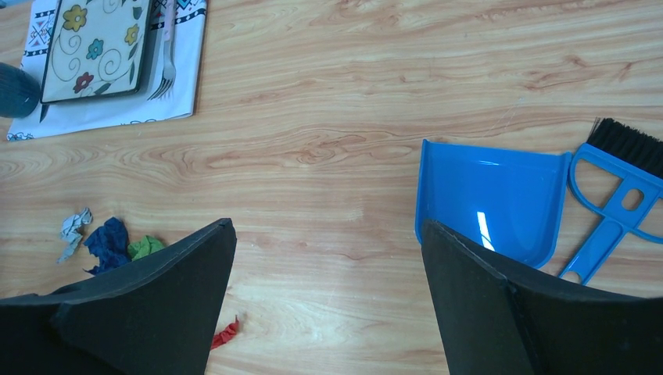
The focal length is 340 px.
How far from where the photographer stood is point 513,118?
1.054 feet

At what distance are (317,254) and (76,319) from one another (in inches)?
12.27

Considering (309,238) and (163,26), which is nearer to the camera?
(309,238)

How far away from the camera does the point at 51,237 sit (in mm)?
505

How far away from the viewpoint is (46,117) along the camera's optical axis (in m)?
0.56

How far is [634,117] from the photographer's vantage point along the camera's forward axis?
0.948 ft

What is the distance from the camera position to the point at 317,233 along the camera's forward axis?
14.44 inches

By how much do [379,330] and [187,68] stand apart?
41.6 cm

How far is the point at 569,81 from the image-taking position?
1.019 ft

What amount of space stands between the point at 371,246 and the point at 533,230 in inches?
5.84

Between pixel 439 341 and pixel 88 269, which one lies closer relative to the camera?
pixel 439 341

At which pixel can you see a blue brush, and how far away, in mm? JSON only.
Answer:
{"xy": [618, 203], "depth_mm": 277}

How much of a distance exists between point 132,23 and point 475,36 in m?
0.49

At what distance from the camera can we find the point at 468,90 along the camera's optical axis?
1.115ft

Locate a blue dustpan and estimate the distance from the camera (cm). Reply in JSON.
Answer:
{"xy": [488, 199], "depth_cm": 31.4}

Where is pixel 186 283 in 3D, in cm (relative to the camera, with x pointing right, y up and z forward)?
(-4.2, -2.9, 9.9)

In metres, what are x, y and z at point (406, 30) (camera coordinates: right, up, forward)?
(0.088, 0.173, 0.374)

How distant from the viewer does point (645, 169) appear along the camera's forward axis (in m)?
0.28

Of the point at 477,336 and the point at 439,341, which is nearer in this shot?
the point at 477,336
